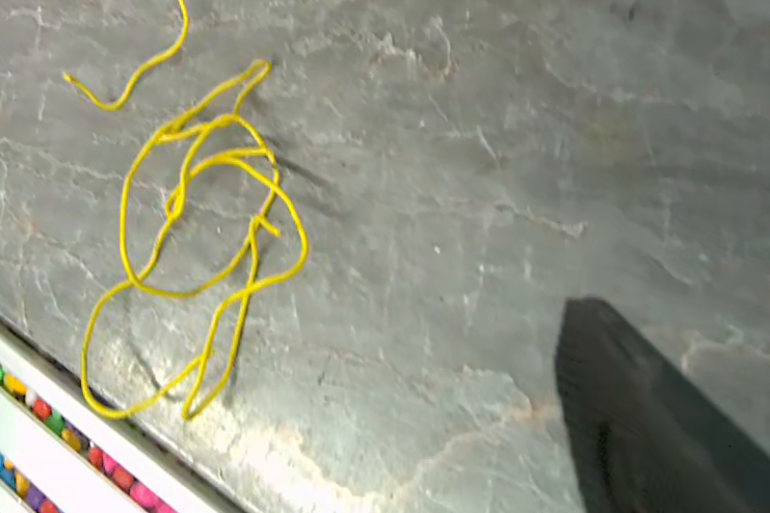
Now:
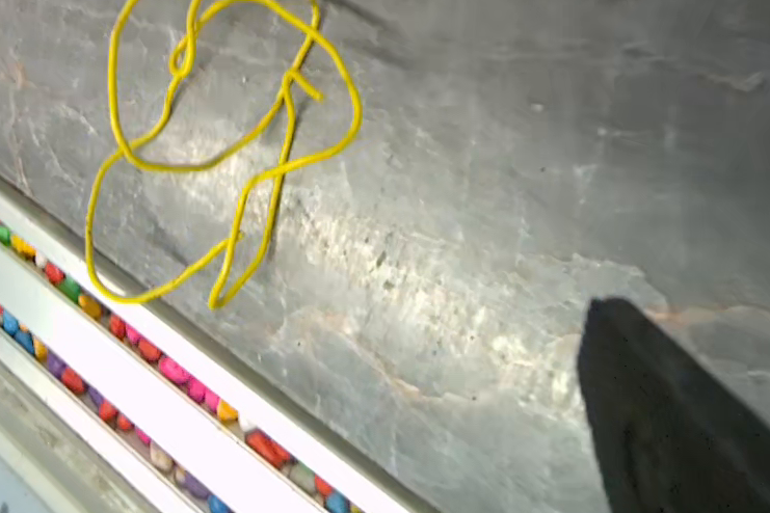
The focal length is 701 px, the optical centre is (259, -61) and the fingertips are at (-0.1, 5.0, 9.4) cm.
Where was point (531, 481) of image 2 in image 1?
out of view
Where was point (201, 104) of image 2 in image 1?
[182, 250]
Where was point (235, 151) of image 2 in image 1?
[207, 288]
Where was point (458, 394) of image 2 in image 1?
[380, 492]
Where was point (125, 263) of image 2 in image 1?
[111, 387]
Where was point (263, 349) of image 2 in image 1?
[223, 464]
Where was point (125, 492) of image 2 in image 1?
out of view
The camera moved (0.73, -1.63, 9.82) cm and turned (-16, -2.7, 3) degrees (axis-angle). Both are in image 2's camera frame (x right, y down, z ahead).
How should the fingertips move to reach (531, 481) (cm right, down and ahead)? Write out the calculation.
In image 1: out of view, so can't triangulate
Depth ≈ 21.0 cm
Right of the camera ≈ 8.2 cm
Down from the camera ≈ 15.3 cm
Offset = (right, down, depth) - fingertips = (8.2, 15.3, 21.0) - (-0.1, 5.0, 9.4) = (8.3, 10.3, 11.6) cm
Would closing now pinch that exact spot? no
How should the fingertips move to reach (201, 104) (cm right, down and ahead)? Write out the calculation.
In image 1: (182, 250)
Lens distortion: small, but non-square pixels can throw off triangulation
Depth ≈ 27.7 cm
Right of the camera ≈ -2.3 cm
Down from the camera ≈ 6.1 cm
Offset = (right, down, depth) - fingertips = (-2.3, 6.1, 27.7) - (-0.1, 5.0, 9.4) = (-2.2, 1.1, 18.3) cm
Would closing now pinch that exact spot? no
